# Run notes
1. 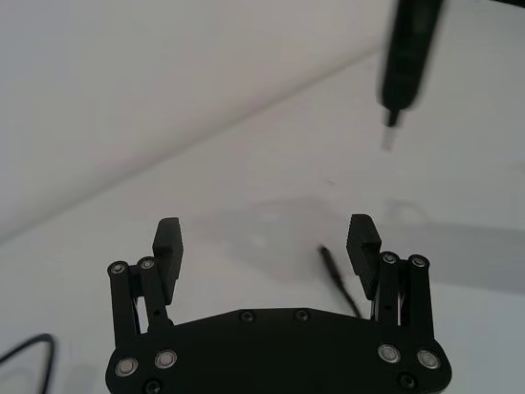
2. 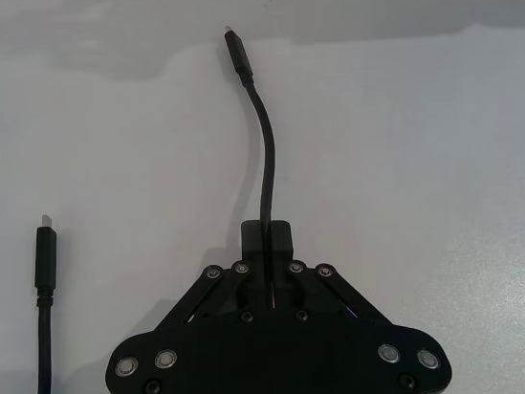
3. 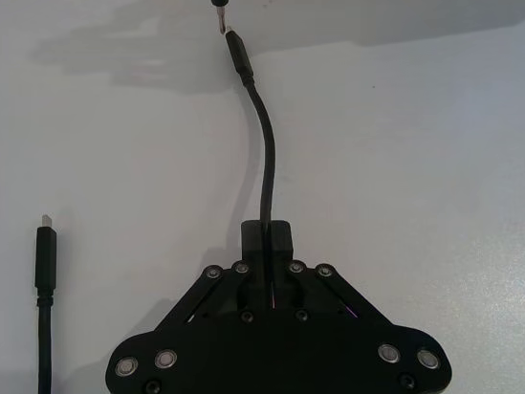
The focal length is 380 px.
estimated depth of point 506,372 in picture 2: 0.17 meters
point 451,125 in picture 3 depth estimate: 0.23 meters
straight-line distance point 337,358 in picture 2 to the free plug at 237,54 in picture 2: 0.20 meters
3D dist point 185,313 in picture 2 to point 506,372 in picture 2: 0.15 meters
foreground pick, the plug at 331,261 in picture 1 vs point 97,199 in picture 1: the plug at 331,261 in picture 1
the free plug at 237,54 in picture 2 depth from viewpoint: 0.24 meters
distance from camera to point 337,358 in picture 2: 0.10 meters
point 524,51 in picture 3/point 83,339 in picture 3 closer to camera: point 83,339 in picture 3
